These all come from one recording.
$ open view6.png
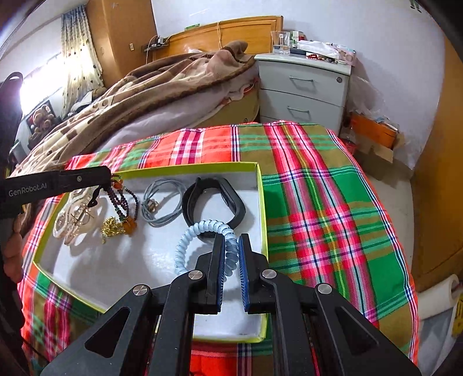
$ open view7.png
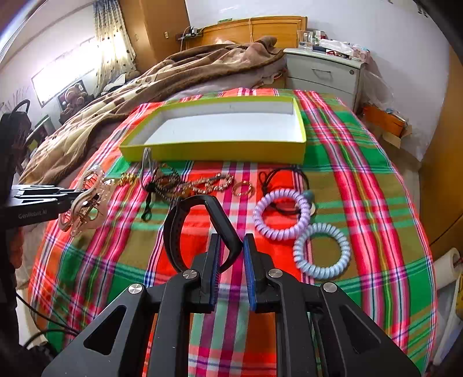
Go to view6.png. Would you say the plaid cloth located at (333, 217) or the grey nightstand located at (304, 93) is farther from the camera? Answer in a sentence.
The grey nightstand is farther.
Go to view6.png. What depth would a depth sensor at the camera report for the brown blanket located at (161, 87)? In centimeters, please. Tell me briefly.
Approximately 52.5 cm.
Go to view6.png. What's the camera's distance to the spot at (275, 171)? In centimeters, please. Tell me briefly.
Close to 20.6 cm.
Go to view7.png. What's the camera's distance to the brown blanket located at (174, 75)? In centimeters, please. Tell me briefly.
Depth: 57.4 cm.
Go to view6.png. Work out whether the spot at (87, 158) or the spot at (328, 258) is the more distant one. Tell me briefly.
The spot at (87, 158), I'd say.
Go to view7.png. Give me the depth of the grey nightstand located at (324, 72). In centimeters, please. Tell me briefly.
Somewhere near 61.5 cm.
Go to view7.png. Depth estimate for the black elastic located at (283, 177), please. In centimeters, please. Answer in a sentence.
I'd estimate 19.5 cm.
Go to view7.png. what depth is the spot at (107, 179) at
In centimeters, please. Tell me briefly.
Somewhere near 24.4 cm.
